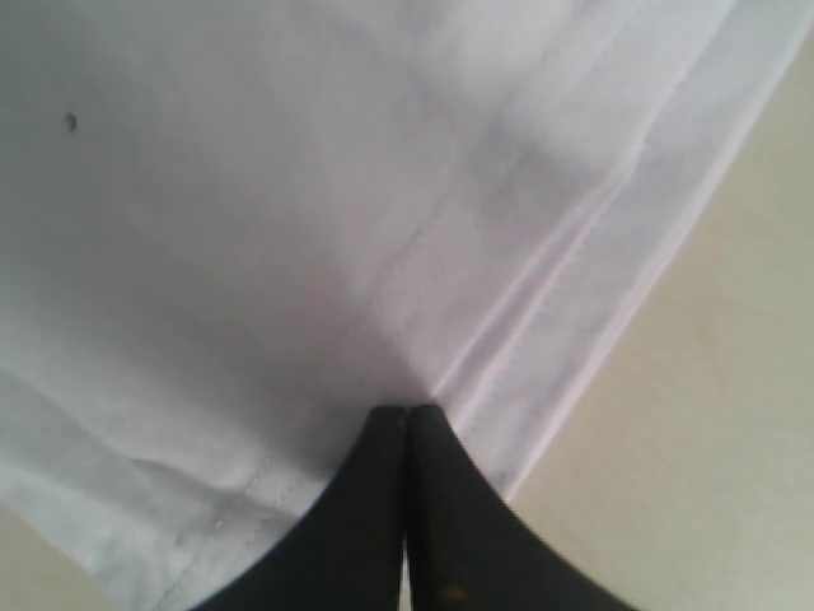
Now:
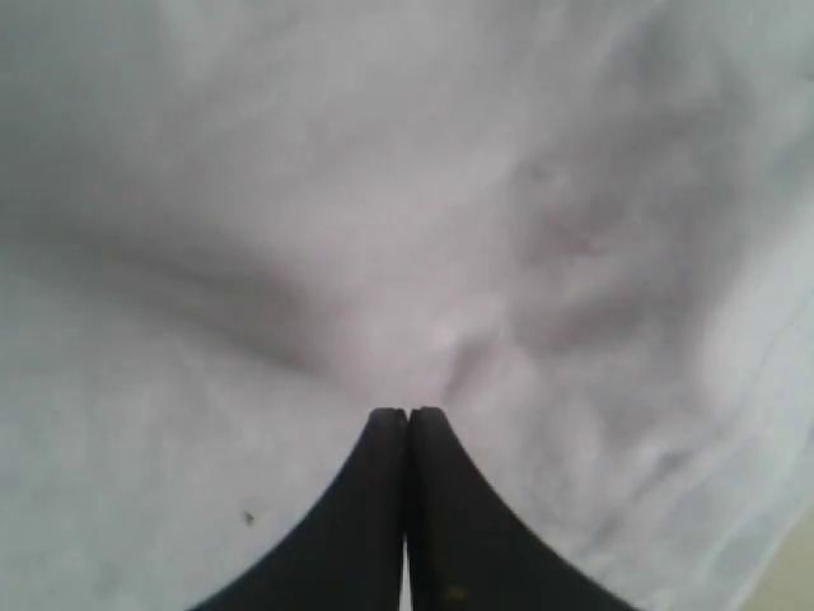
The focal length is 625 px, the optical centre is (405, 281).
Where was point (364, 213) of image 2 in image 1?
out of view
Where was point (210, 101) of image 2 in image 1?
out of view
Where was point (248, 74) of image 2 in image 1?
out of view
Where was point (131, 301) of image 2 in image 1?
out of view
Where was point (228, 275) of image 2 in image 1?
out of view
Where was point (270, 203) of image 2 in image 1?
out of view
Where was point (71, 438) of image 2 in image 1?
out of view
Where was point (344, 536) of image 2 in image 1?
on the gripper
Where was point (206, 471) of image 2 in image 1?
out of view
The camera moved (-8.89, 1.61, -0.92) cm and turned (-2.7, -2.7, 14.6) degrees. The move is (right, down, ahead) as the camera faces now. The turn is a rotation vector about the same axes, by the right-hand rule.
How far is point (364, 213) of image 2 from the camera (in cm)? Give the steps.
In image 1: out of view, so can't triangulate
Depth ≈ 14.0 cm
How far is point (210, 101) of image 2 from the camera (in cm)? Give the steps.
In image 1: out of view, so can't triangulate
Depth ≈ 14.1 cm
